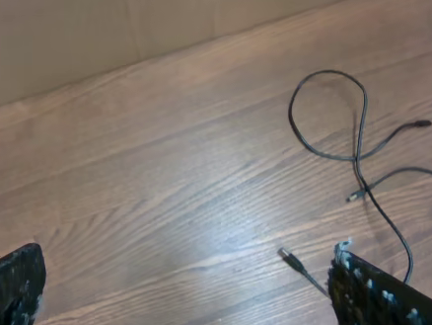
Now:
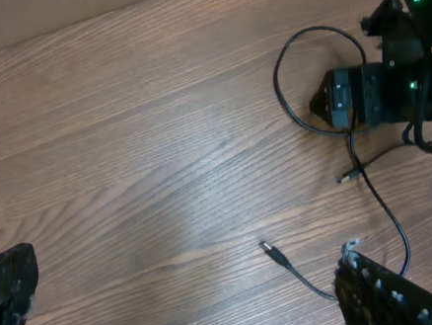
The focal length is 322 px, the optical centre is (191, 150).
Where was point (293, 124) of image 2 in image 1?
[306, 151]
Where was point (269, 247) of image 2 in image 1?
[287, 254]
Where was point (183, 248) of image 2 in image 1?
[211, 252]
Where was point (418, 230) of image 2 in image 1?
[422, 246]
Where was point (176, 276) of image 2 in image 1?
[203, 276]
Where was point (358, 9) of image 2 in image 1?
[361, 57]
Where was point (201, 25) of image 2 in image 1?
[229, 68]
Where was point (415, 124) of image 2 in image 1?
moved
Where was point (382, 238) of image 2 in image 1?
[389, 252]
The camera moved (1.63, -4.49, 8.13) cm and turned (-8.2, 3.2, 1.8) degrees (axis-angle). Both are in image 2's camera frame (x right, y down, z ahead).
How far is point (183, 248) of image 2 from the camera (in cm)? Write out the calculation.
Match in image 1: (211, 252)
Lens distortion: small
With the camera's turn undone = (211, 252) rotated by (8.2, -3.2, -1.8) degrees = (195, 203)
Parallax in y = 203 - 248 = -45 px
Pixels from centre = 203 - 150 = 53 px
Depth = (focal length · move down - pixels from centre · move ahead) / parallax = (322 · (-4.49) - 53 · 8.13) / (-45) = (-1445.78 - 430.89) / (-45) = -1876.67 / (-45) = 41.7 cm
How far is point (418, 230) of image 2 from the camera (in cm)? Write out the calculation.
Match in image 1: (422, 246)
Lens distortion: small
With the camera's turn undone = (422, 246) rotated by (8.2, -3.2, -1.8) degrees = (392, 189)
Parallax in y = 189 - 230 = -41 px
Pixels from centre = 189 - 150 = 39 px
Depth = (focal length · move down - pixels from centre · move ahead) / parallax = (322 · (-4.49) - 39 · 8.13) / (-41) = (-1445.78 - 317.07) / (-41) = -1762.85 / (-41) = 43.0 cm
